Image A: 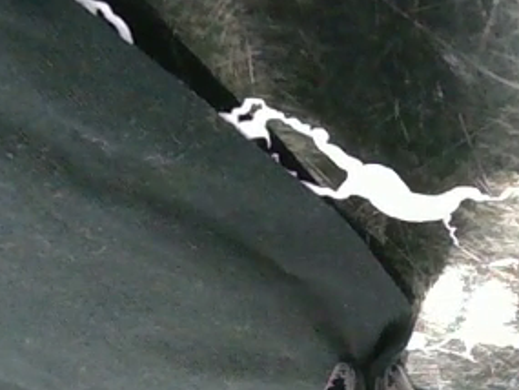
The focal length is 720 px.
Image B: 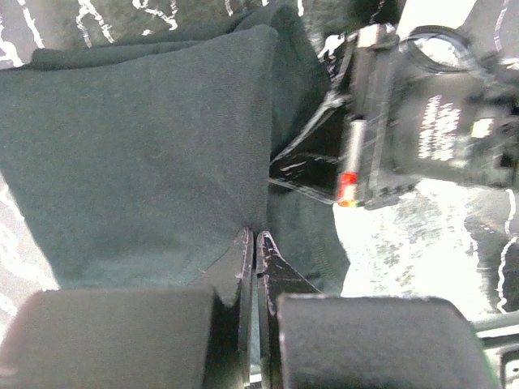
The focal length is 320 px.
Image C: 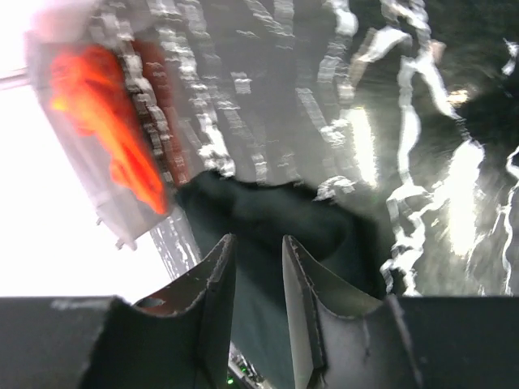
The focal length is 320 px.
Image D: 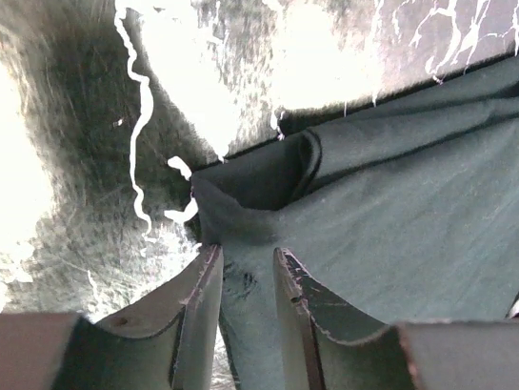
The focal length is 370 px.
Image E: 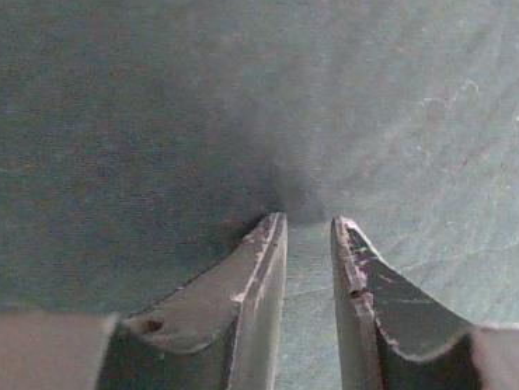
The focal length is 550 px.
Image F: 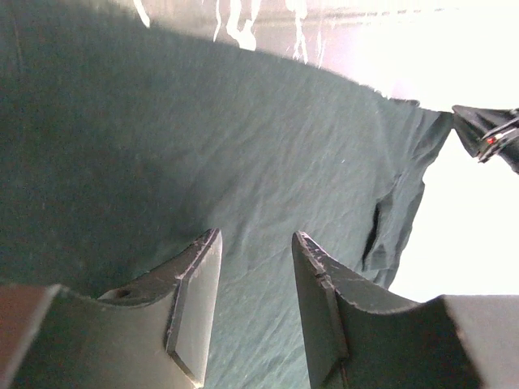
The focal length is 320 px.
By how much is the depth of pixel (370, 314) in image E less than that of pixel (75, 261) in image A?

5.4 cm

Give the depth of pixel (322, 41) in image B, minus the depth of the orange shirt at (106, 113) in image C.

-18.2 cm

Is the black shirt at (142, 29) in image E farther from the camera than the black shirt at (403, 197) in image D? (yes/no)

no

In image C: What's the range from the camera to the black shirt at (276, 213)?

about 26.5 cm

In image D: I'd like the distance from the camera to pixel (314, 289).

about 9.9 cm

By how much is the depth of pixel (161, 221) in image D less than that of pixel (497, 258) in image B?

13.6 cm

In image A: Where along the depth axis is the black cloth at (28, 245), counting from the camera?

about 13.5 cm

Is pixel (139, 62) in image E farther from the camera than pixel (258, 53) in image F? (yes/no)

no

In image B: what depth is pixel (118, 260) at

about 26.7 cm

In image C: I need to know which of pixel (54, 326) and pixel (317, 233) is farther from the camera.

pixel (317, 233)

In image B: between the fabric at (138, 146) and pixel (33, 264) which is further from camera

pixel (33, 264)

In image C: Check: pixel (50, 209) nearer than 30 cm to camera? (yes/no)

no

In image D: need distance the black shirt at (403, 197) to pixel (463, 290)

about 14.8 cm

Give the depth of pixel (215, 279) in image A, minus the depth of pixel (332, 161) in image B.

-7.5 cm

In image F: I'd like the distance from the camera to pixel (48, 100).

about 8.6 cm

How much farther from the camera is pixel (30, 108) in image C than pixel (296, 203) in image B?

40.3 cm

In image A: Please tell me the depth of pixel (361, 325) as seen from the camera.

about 13.6 cm

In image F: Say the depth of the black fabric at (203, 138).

about 13.3 cm

